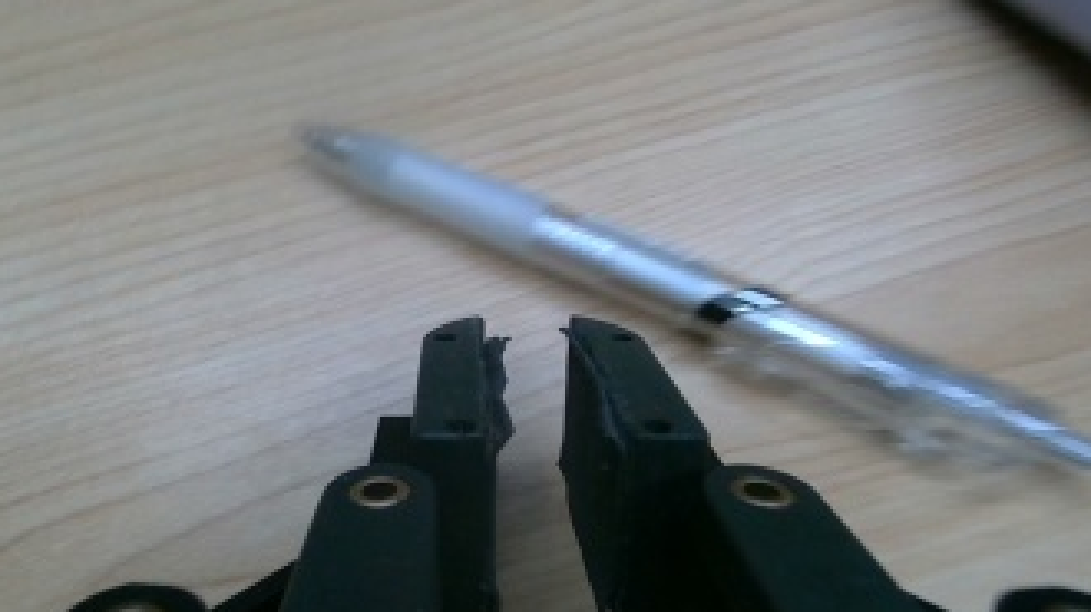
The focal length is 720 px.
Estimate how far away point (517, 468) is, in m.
0.119
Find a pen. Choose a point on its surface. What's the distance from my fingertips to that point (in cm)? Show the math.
Where the fingertips would meet: at (517, 385), depth ~ 11.4 cm
Pen: at (943, 411), depth ~ 12.0 cm
Ahead = object depth - fingertip depth = 12.0 - 11.4 = 0.6 cm
Right of the fingertips ~ 7.2 cm
Down from the fingertips ~ 0.5 cm
Distance = sqrt(ahead**2 + right**2 + down**2) = sqrt(0.6**2 + 7.2**2 + 0.5**2) = 7.2 cm
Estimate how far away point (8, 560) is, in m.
0.114
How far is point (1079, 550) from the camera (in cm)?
11.2
